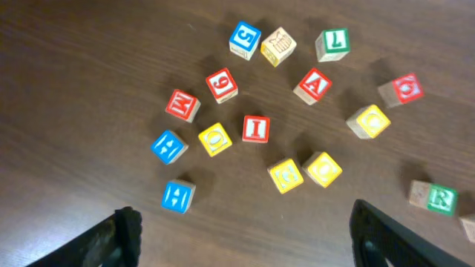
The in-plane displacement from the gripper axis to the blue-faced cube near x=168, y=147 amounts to 8.2 centimeters to the left and 6.8 centimeters down.
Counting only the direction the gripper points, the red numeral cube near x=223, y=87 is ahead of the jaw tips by 21.4 centimeters.
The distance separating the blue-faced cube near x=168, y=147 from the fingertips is 20.9 centimeters.
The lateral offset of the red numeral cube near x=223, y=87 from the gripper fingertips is 1.7 centimeters to the left.
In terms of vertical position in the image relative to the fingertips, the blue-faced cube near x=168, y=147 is further up.
